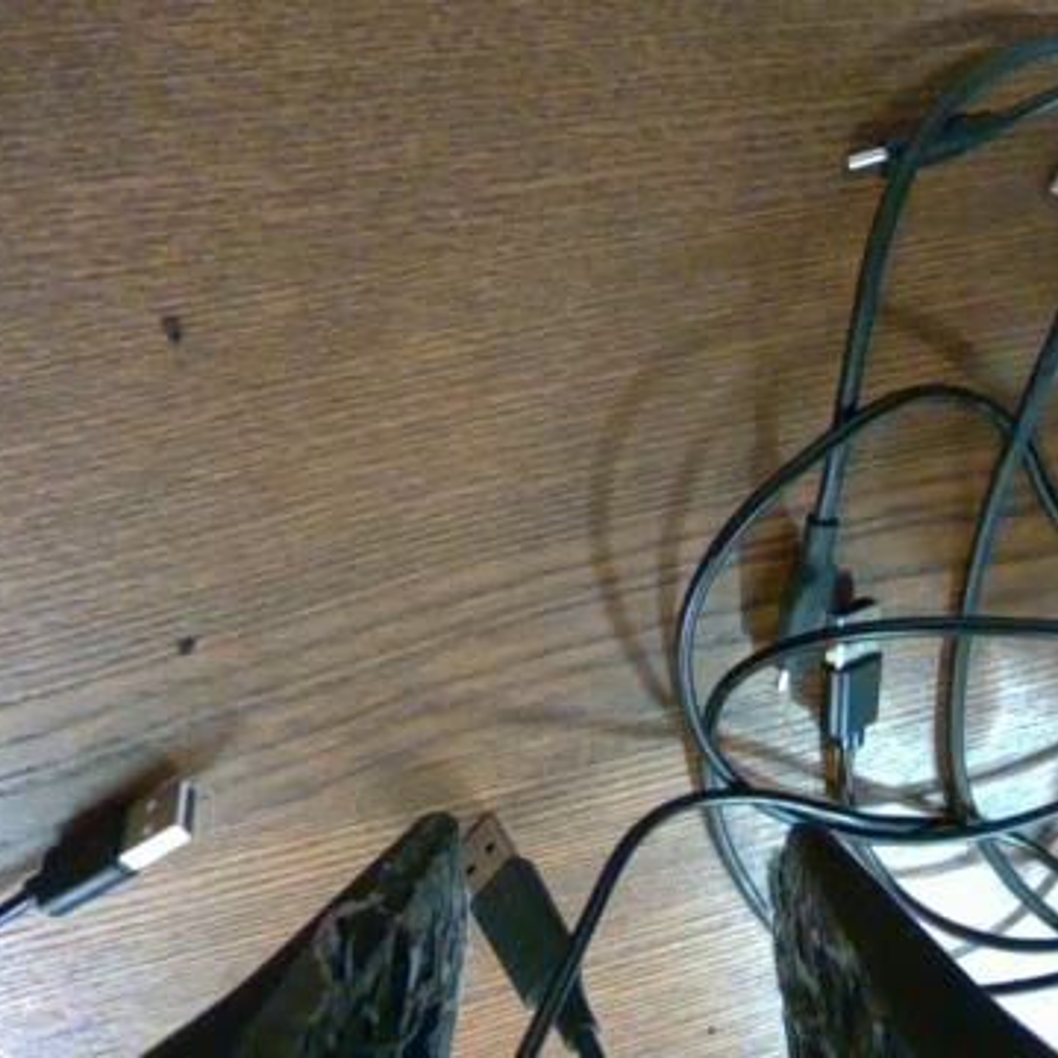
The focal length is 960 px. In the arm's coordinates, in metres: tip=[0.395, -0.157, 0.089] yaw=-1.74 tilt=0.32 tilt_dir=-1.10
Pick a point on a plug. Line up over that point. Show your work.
Plug: at (509, 900)
Spot straight below the gripper: (505, 573)
Offset right in the picture ≈ -0.002 m
Offset up in the picture ≈ -0.069 m
Picture right, in the arm's axes = (cos(yaw), sin(yaw)) = (cos(-1.74), sin(-1.74)) = (-0.168, -0.986)
Picture up, in the arm's axes = (-sin(yaw), cos(yaw)) = (0.986, -0.168)
Move = offset right × picture right + offset up × picture up = -0.002 × (-0.168, -0.986) + (-0.069) × (0.986, -0.168) = (-0.068, 0.014) m
Target = tip + move = (0.395, -0.157) + (-0.068, 0.014) = (0.327, -0.143) m
Distance to move = √((-0.068)² + 0.014²) = 0.069 m
Lined up to begin with (within 0.02 m)? 0.069 ≥ 0.02, so no
